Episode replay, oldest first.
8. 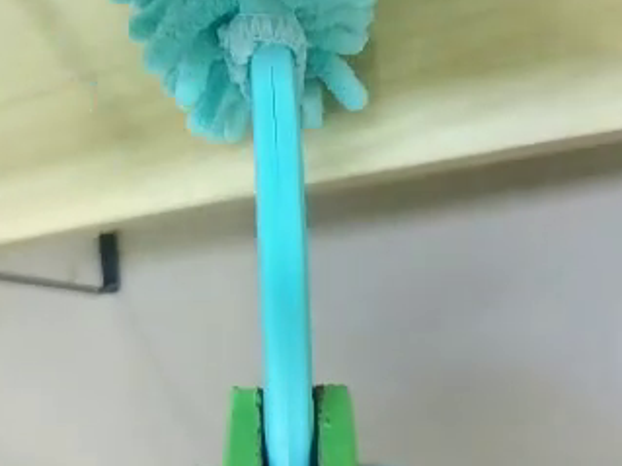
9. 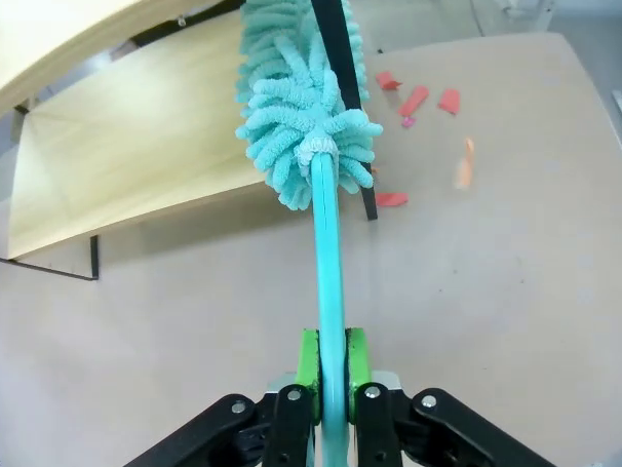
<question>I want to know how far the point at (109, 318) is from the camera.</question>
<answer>460 millimetres</answer>
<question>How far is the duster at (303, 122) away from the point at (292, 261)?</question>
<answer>291 millimetres</answer>
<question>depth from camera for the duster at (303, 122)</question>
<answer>148 millimetres</answer>
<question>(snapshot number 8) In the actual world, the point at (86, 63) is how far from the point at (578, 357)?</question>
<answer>275 millimetres</answer>
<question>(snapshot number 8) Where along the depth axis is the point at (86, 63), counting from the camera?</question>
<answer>256 millimetres</answer>
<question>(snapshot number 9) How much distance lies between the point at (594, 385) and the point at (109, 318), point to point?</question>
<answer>644 millimetres</answer>
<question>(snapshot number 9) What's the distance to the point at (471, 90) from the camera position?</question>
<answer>431 millimetres</answer>
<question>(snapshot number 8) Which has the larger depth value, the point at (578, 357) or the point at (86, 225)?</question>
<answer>the point at (578, 357)</answer>
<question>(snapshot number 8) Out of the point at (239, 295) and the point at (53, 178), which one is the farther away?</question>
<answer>the point at (239, 295)</answer>
